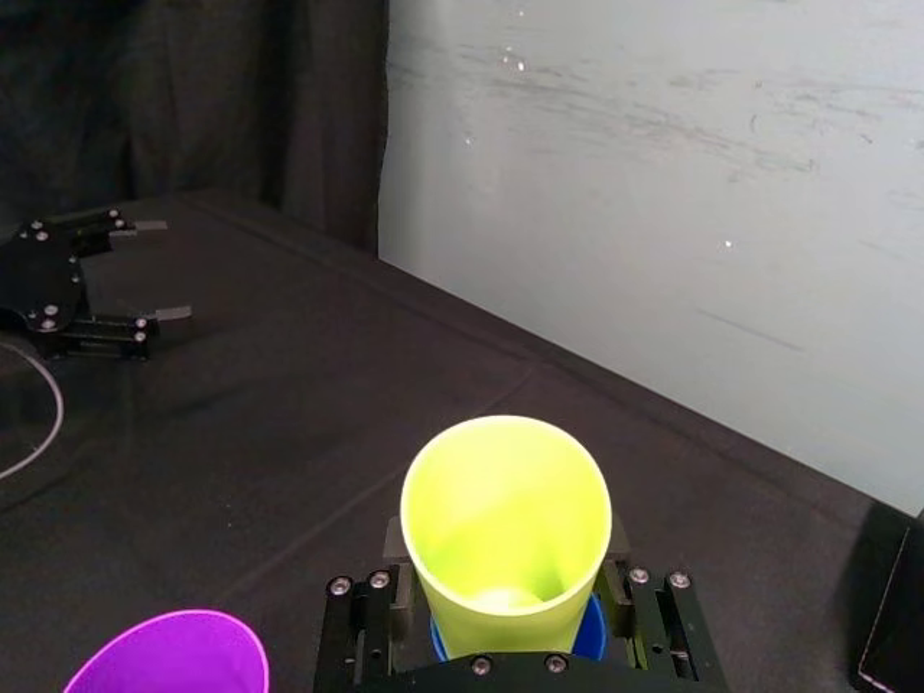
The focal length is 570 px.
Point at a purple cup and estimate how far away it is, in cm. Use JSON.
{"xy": [197, 650], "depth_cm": 20.8}
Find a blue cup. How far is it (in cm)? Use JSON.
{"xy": [592, 634], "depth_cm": 20.2}
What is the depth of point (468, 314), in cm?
54.8
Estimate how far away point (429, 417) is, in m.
0.421
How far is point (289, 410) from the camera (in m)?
0.417
